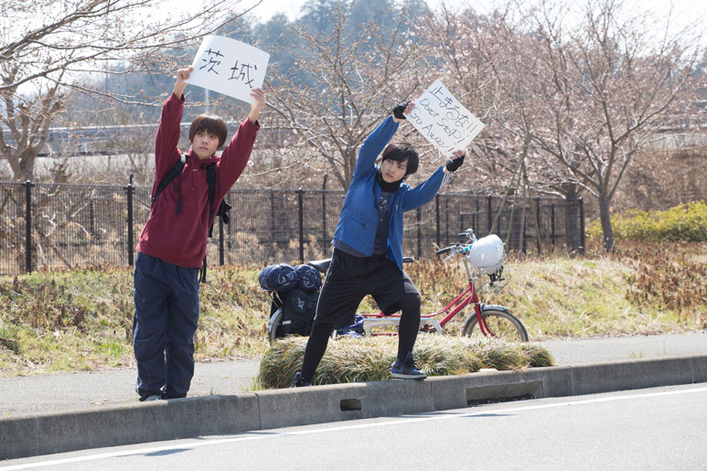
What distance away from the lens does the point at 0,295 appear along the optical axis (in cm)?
2134

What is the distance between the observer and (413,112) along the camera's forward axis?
14.1 meters

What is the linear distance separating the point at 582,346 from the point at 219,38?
1094 centimetres

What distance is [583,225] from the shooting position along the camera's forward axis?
4559 cm

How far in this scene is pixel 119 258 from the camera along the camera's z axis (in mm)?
32719

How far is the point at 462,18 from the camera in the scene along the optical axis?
5003cm

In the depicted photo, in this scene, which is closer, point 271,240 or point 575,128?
point 271,240

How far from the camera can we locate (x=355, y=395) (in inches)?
518

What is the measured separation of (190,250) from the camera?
1149cm

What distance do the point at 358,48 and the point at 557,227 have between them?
9.85 meters

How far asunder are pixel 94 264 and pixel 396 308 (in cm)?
1733

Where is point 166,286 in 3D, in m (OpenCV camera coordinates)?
(-1.18, 0.32, 11.57)

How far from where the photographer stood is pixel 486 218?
4500 cm

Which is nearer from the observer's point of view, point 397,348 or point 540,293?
point 397,348

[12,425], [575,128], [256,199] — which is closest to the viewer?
[12,425]

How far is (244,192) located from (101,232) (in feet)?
9.10

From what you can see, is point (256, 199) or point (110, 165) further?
point (110, 165)

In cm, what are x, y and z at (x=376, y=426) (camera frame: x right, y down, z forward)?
(15, 127, 1218)

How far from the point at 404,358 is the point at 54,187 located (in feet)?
64.7

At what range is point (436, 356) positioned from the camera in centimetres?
1476

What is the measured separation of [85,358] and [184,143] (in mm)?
56442

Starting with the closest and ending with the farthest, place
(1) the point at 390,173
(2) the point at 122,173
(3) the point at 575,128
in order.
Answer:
(1) the point at 390,173
(3) the point at 575,128
(2) the point at 122,173

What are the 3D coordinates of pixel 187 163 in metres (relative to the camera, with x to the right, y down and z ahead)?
(-1.07, -0.46, 11.76)
